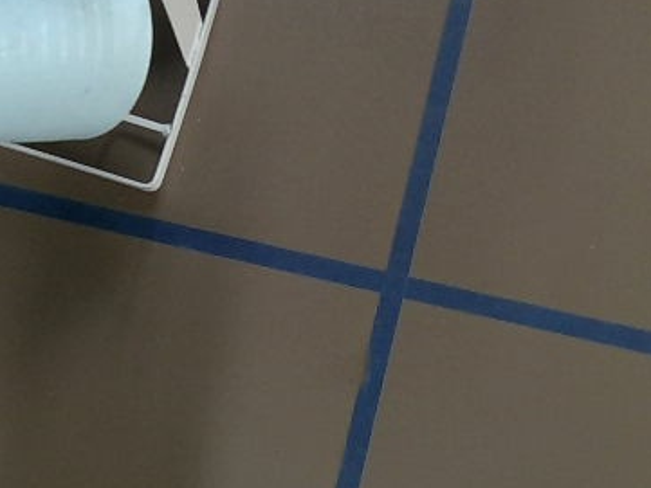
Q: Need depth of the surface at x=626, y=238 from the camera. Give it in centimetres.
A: 37.3 centimetres
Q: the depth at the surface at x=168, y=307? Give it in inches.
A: 14.2 inches
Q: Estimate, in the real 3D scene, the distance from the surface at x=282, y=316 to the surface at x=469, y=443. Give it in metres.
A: 0.098 metres
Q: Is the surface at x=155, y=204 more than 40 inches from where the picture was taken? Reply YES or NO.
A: NO
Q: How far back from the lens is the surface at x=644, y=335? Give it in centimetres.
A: 37.2 centimetres
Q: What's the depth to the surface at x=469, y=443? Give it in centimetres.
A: 36.5 centimetres
